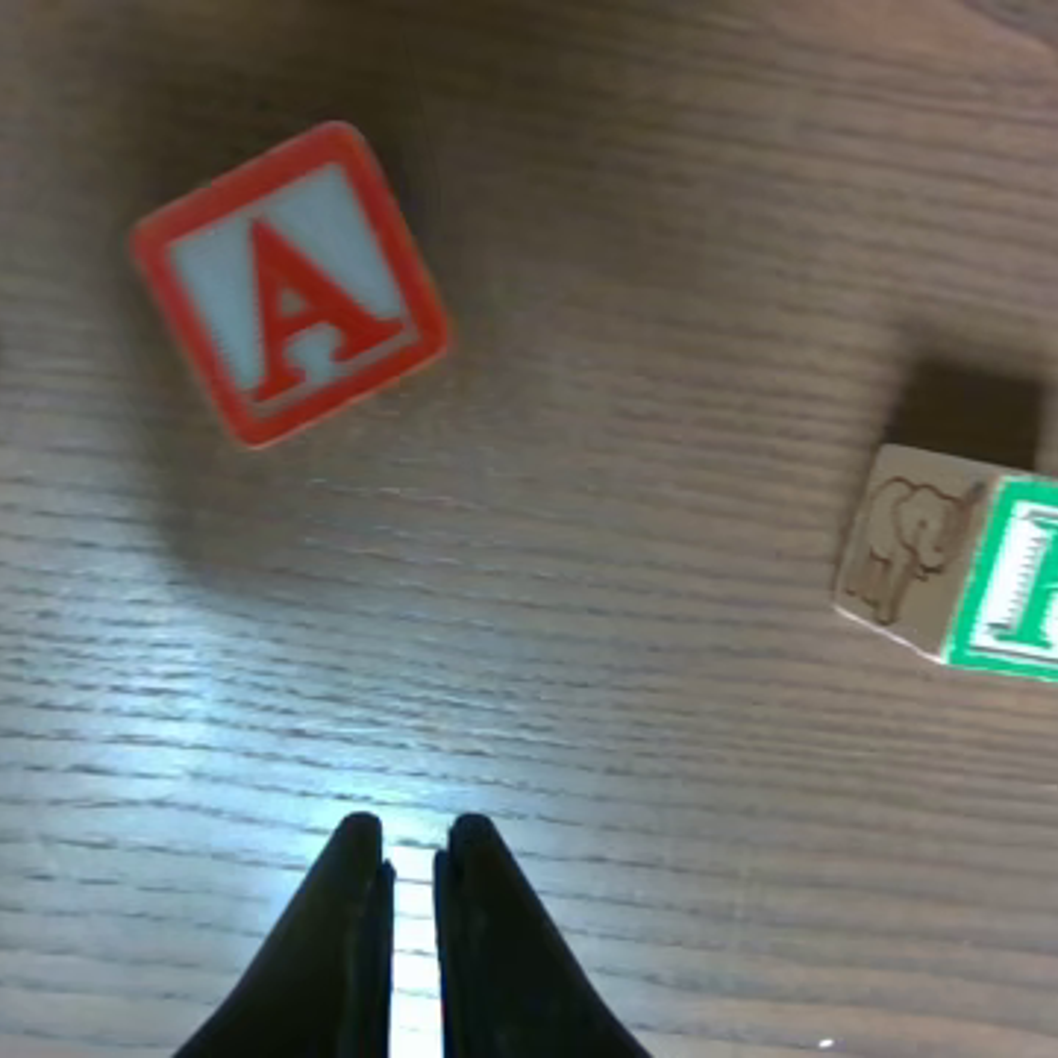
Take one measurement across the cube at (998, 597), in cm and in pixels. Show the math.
True size ≈ 2.8 cm
Endpoints: (981, 670), (1027, 475)
Apparent size = √((1027 − 981)² + (670 − 475)²) = 200 px
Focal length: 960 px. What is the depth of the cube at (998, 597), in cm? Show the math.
Depth = focal length × true size / apparent size = 960 × 2.8 / 200 = 13.4 cm
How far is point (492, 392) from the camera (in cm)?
15.0
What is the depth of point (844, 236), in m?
0.15
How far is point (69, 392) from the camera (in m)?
0.14
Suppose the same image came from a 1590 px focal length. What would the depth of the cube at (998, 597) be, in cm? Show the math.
Depth = focal length × true size / apparent size = 1590 × 2.8 / 200 = 22.3 cm
